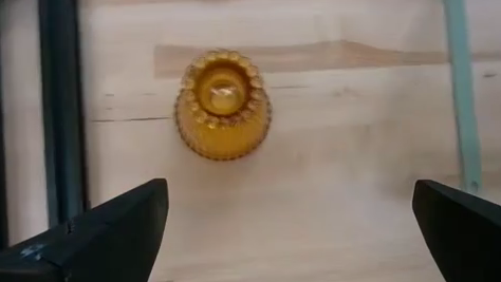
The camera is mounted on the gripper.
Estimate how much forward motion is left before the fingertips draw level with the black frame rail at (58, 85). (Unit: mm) 126 millimetres
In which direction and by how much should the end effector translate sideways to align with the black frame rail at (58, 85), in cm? 14.4 centimetres left
